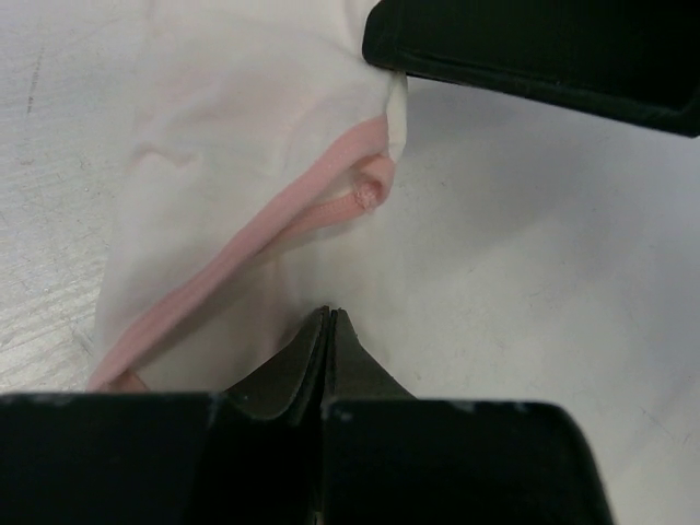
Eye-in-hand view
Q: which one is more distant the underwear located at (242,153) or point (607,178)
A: Probably point (607,178).
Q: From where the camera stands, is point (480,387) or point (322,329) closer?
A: It looks like point (322,329) is nearer.
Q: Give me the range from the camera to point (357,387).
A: It's 80 millimeters away.
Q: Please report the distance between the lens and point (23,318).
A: 119 millimeters.
